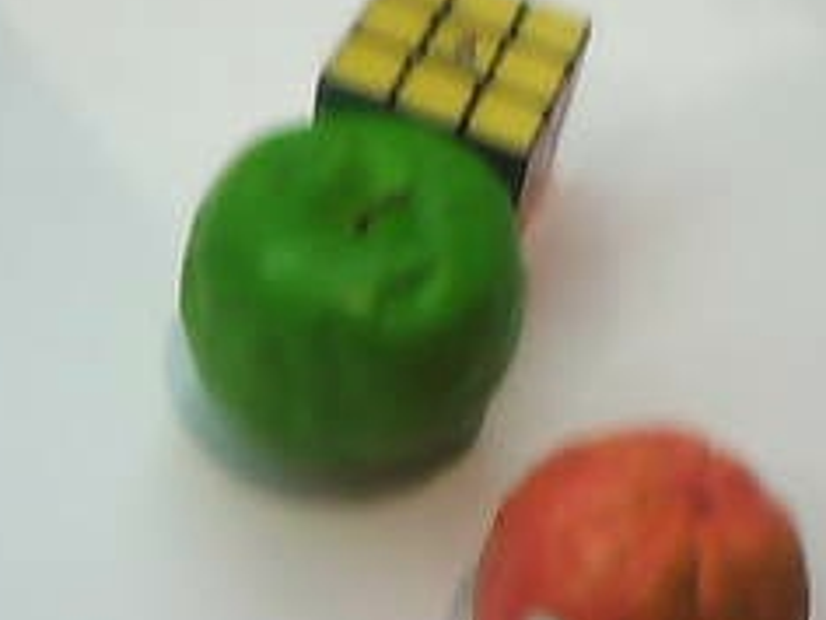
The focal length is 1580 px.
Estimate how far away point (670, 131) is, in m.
0.499
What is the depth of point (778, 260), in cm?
47.3
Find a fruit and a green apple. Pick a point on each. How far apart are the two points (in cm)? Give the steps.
Fruit: at (638, 537), depth ≈ 31.5 cm
Green apple: at (351, 306), depth ≈ 33.9 cm
Difference in the image plane ≈ 7.5 cm
Depth difference = 33.9 - 31.5 = 2.4 cm
Distance = √(difference in the image plane² + depth difference²) = √(7.5² + 2.4²) = 7.9 cm
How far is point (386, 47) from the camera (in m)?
0.408
